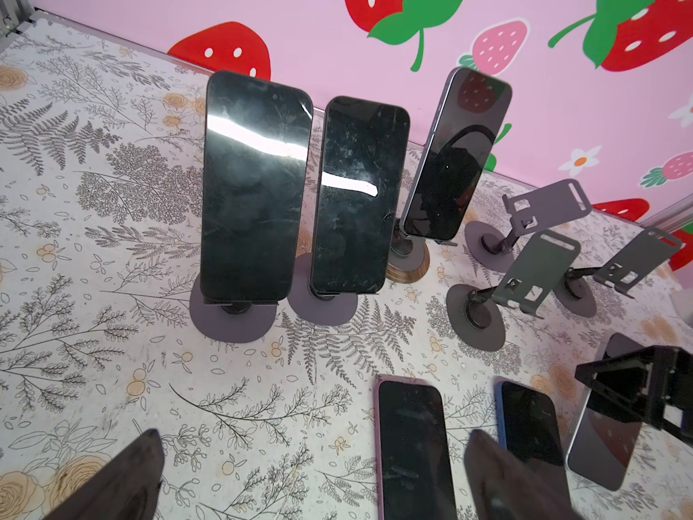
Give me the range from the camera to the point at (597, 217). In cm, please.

Roughly 65.7 cm

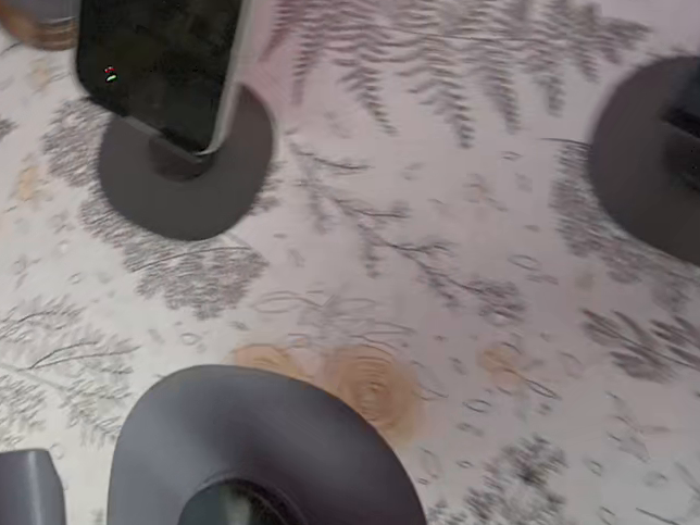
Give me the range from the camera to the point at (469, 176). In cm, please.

Roughly 35.0 cm

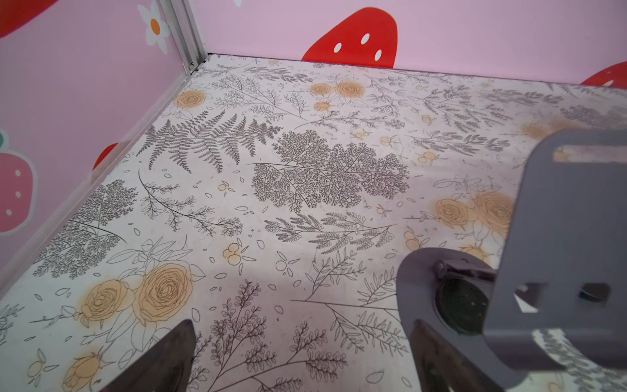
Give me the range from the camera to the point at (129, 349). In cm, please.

Roughly 13.9 cm

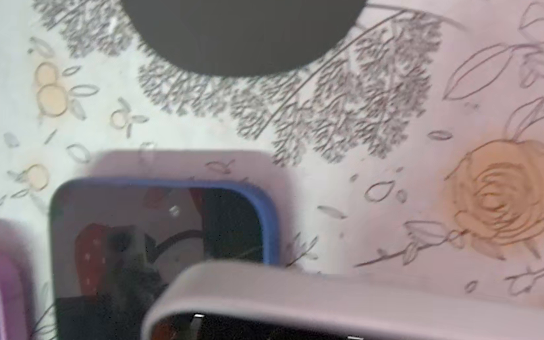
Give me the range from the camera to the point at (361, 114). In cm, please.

Roughly 12.1 cm

